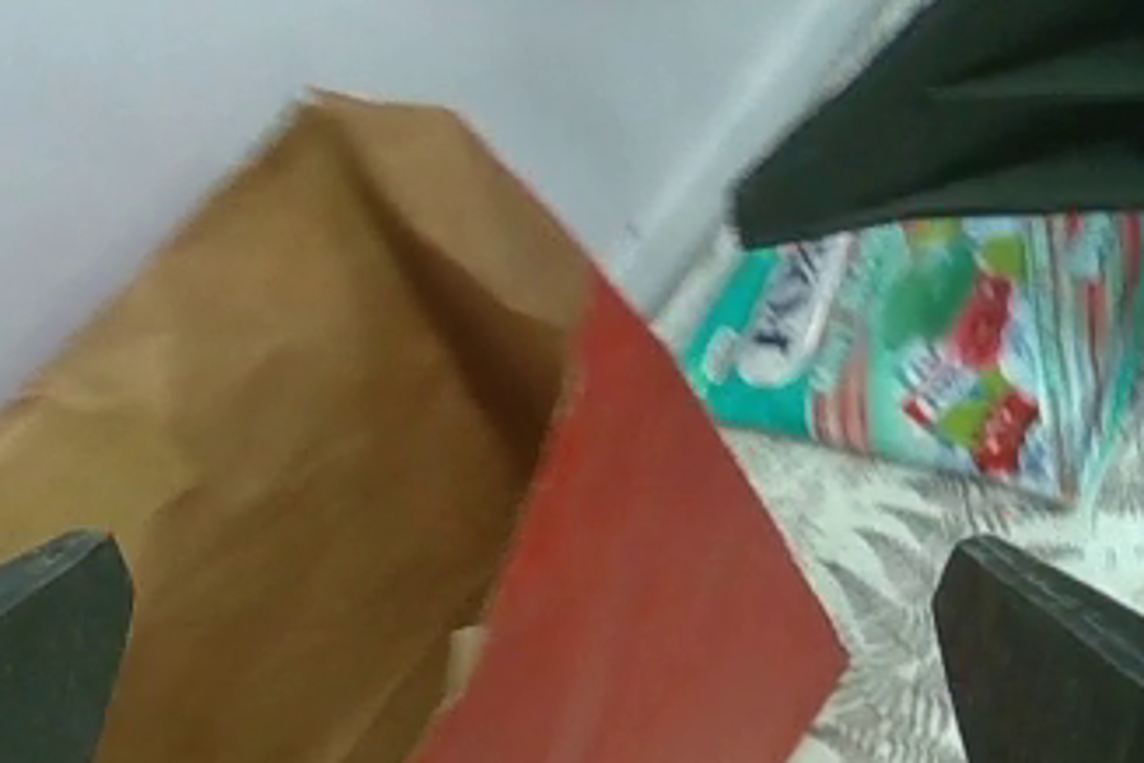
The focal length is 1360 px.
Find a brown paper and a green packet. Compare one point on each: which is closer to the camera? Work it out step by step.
Brown paper: at (299, 421), depth ≈ 38.9 cm
Green packet: at (939, 344), depth ≈ 52.3 cm
Comparison: 38.9 < 52.3
Answer: brown paper
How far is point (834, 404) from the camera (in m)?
0.535
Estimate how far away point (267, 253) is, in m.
0.366
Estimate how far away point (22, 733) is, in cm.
12.1
